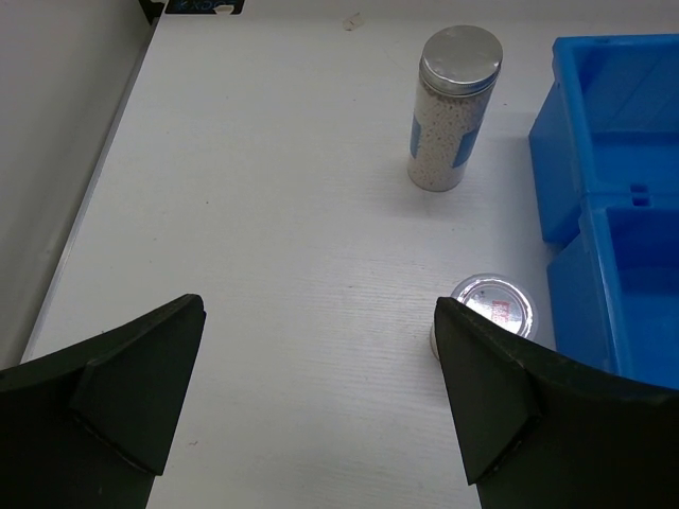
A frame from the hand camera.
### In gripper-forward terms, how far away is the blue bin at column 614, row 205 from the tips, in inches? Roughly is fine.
5 inches in the pointing direction.

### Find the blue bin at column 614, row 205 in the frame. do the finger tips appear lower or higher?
The finger tips are lower in the frame.

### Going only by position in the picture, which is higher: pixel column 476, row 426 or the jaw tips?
The jaw tips are higher in the picture.

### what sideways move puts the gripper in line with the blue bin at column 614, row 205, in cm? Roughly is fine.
Approximately 20 centimeters right.

